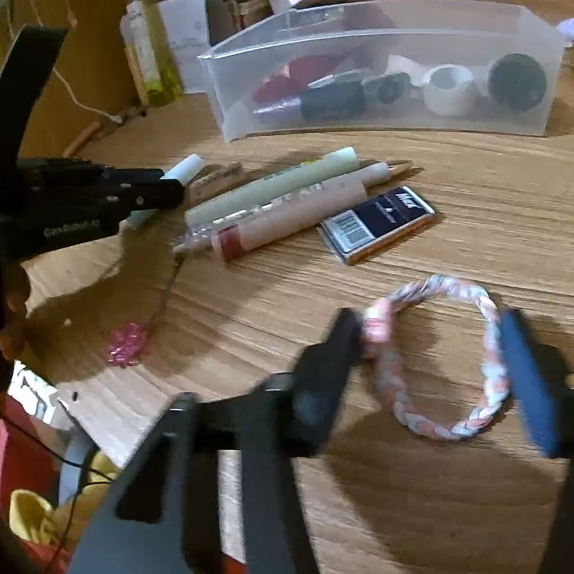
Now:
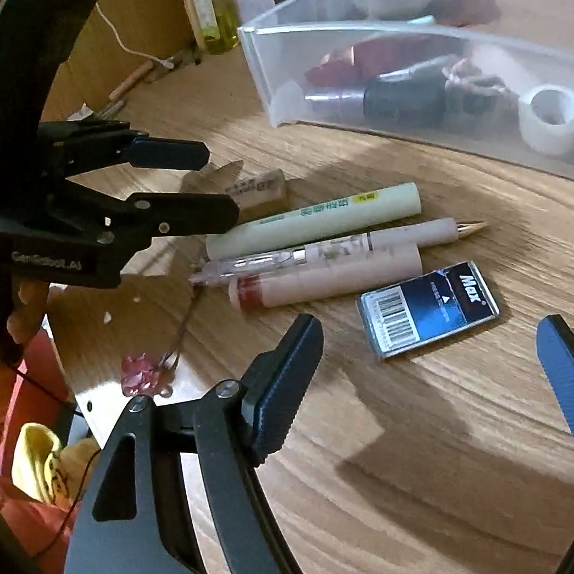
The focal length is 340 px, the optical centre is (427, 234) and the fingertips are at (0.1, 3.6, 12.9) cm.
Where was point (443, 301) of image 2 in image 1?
[387, 211]
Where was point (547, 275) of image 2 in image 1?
[468, 189]
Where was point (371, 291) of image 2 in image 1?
[328, 218]
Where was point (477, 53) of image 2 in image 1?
[384, 61]
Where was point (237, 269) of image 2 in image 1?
[217, 225]
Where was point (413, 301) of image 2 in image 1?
[364, 217]
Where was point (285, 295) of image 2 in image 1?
[259, 235]
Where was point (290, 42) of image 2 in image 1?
[241, 63]
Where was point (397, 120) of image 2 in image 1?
[330, 113]
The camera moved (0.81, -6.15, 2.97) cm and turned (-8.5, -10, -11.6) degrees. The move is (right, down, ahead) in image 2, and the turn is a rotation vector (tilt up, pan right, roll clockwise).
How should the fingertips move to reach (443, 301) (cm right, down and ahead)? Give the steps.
Same point in image 1: (387, 211)
Lens distortion: small
Corrected for the turn = (387, 211) rotated by (8.5, 10, 11.6) degrees = (457, 158)
Parallax in y = 158 − 301 = -143 px
Pixels from centre = 158 − 234 = -76 px
Depth = (focal length × move down − pixels from centre × move ahead) / parallax = (340 × (-6.15) − (-76) × 2.97) / (-143) = (-2091 − (-225.72)) / (-143) = -1865.28 / (-143) = 13.0 cm
Right of the camera = (x − centre x) × depth / focal length = (443 − 427) × 13.0 / 340 = 0.6 cm
Down from the camera = (y − centre y) × depth / focal length = (301 − 234) × 13.0 / 340 = 2.6 cm
From the fingertips = (right, down, depth) − fingertips = (0.6, 2.6, 13.0) − (0.1, 3.6, 12.9) = (0.5, -1.0, 0.1) cm
If I closed now, would that point be between the fingertips? maybe
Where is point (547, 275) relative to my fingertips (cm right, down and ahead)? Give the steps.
Same point in image 1: (468, 189)
Lens distortion: small
Corrected for the turn = (468, 189) rotated by (8.5, 10, 11.6) degrees = (546, 150)
Parallax in y = 150 − 275 = -125 px
Pixels from centre = 150 − 234 = -84 px
Depth = (focal length × move down − pixels from centre × move ahead) / parallax = (340 × (-6.15) − (-84) × 2.97) / (-125) = (-2091 − (-249.48)) / (-125) = -1841.52 / (-125) = 14.7 cm
Right of the camera ≈ 5.5 cm
Down from the camera ≈ 1.8 cm
From the fingertips = (right, down, depth) − fingertips = (5.5, 1.8, 14.7) − (0.1, 3.6, 12.9) = (5.4, -1.8, 1.8) cm
If I closed now, would that point be between the fingertips? no
